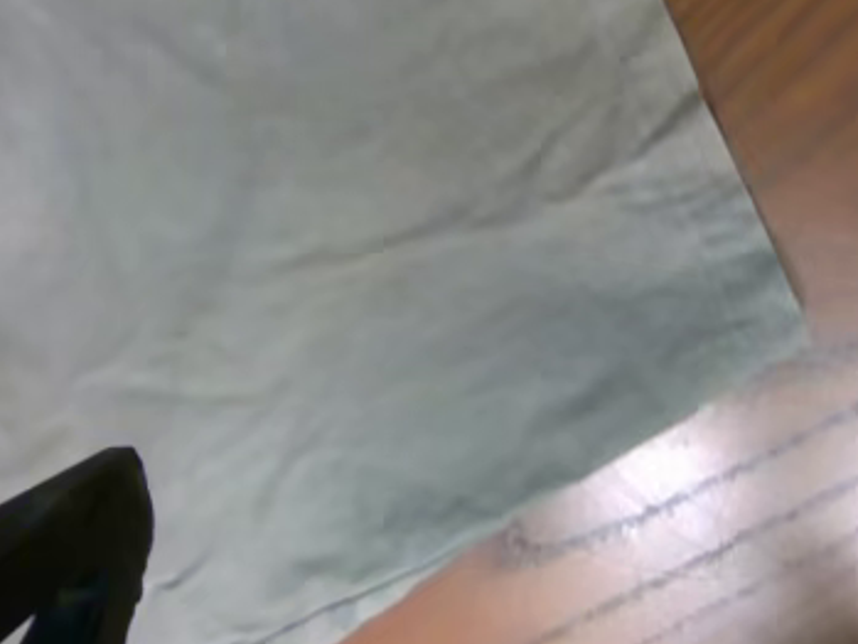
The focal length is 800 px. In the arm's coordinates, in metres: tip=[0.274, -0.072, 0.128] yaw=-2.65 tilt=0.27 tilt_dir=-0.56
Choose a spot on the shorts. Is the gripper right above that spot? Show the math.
Shorts: pixel (247, 202)
Going straight down, the gripper lands at: (603, 249)
Error right in the picture: about -0.110 m
Error up in the picture: about 0.011 m
Picture right, in the arm's axes = (cos(yaw), sin(yaw)) = (cos(-2.65), sin(-2.65)) = (-0.882, -0.472)
Picture up, in the arm's axes = (-sin(yaw), cos(yaw)) = (0.472, -0.882)
Move = error right * picture right + error up * picture up = -0.110 * (-0.882, -0.472) + 0.011 * (0.472, -0.882) = (0.102, 0.042) m
New position = tip + move = (0.274, -0.072) + (0.102, 0.042) = (0.376, -0.030) m
Distance to move = sqrt(0.102^2 + 0.042^2) = 0.110 m
Lined up (within 0.02 m)? 0.110 >= 0.02, so no
